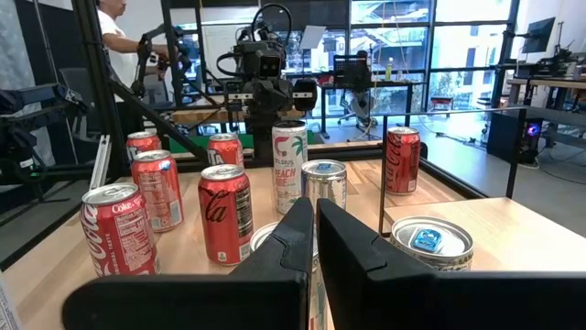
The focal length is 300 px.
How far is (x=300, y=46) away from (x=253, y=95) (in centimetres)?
314.3

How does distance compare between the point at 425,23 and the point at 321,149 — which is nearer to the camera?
the point at 321,149

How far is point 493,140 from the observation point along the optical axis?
3.370m

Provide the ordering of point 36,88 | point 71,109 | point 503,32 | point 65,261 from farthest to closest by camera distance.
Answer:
point 503,32, point 71,109, point 36,88, point 65,261

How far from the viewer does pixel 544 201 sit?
2247 millimetres

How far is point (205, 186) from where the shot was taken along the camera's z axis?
1.160 feet

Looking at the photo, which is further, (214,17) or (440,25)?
(440,25)

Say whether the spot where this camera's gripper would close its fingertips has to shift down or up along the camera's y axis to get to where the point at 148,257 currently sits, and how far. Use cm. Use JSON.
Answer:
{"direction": "down", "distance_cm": 8.8}

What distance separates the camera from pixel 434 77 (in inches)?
152.50

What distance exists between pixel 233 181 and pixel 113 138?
1.704 feet

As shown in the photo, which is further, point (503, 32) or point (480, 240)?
point (503, 32)

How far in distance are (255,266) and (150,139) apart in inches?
24.38

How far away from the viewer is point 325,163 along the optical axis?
1.158ft

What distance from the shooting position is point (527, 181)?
260.6cm

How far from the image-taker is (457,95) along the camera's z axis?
3928 mm

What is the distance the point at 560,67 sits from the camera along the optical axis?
2.948 m

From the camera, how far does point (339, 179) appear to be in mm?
322

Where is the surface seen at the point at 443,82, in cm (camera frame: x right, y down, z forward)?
(200.2, -107.0, 388.7)

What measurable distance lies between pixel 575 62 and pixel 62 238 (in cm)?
407.7

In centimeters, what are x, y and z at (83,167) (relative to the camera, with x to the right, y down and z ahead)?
(-55.8, 0.8, 79.0)

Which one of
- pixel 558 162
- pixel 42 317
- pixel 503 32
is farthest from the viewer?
pixel 503 32

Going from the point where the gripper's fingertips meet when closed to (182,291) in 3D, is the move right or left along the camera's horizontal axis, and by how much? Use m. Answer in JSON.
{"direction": "left", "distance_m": 0.023}

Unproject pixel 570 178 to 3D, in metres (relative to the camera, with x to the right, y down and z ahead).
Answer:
(2.527, 0.128, 2.656)

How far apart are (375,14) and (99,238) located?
4.053m

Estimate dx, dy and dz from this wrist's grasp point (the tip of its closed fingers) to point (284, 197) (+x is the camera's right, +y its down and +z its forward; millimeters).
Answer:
(-23, 38, 397)

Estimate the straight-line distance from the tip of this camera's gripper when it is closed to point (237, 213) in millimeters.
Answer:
269

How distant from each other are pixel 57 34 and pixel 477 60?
466.4 centimetres
